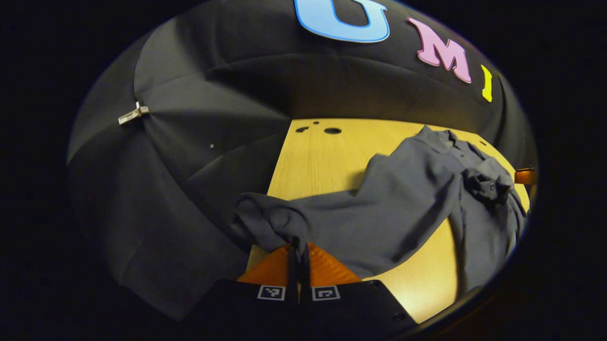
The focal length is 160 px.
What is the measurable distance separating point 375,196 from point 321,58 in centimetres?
42.6

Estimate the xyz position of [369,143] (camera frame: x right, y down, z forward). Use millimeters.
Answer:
(184, -89, 408)

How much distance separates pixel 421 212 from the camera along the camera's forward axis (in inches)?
7.58

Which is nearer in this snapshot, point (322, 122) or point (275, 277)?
point (275, 277)

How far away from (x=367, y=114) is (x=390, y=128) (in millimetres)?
102

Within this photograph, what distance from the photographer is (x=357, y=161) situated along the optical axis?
0.35 metres

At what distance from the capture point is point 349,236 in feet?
0.59

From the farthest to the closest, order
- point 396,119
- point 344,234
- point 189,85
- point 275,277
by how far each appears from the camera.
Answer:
1. point 396,119
2. point 189,85
3. point 344,234
4. point 275,277

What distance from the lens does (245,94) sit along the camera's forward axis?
0.42 meters

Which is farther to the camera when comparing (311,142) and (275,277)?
(311,142)

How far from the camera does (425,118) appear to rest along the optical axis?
47.5 cm

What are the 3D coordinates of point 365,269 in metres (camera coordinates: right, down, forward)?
(0.074, 0.130, 0.139)

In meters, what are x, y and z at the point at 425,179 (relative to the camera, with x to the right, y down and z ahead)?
(0.243, 0.017, 0.243)

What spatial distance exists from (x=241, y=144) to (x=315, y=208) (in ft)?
1.25

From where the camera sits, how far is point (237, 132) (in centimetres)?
45.8

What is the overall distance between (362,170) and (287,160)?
0.17 meters

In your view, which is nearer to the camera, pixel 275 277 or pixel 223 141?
pixel 275 277

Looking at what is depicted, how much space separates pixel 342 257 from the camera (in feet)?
0.51

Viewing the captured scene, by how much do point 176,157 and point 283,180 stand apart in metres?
0.34

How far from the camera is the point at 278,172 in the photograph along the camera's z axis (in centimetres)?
33.7

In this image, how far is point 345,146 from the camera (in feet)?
1.32

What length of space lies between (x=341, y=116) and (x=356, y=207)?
42.6 cm

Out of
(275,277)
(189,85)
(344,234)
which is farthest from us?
(189,85)
